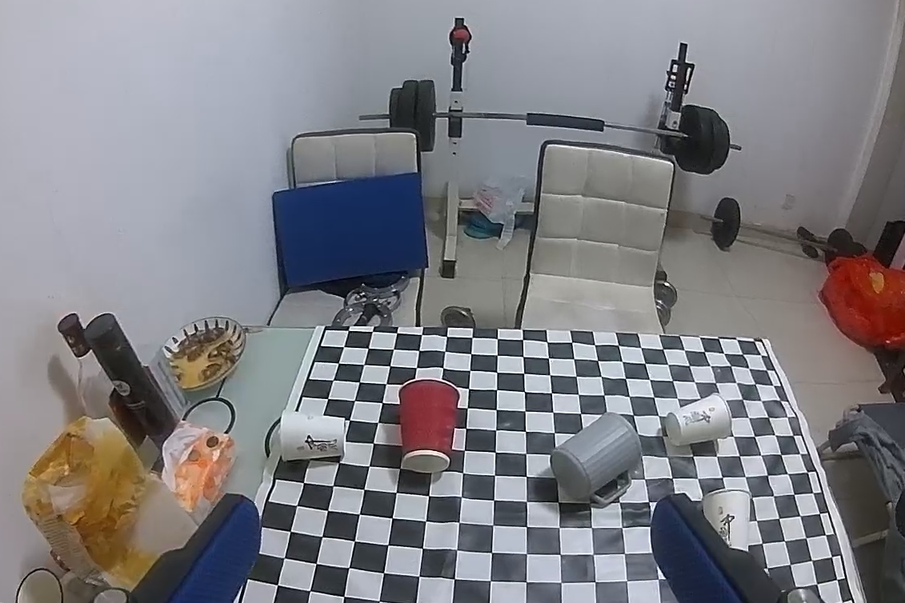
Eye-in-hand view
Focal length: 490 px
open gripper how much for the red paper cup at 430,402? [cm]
7.6
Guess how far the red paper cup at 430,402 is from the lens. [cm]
67.6
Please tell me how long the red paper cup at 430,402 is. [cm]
13.0
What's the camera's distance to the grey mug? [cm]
60.5
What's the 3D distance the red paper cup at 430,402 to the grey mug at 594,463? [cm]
23.6
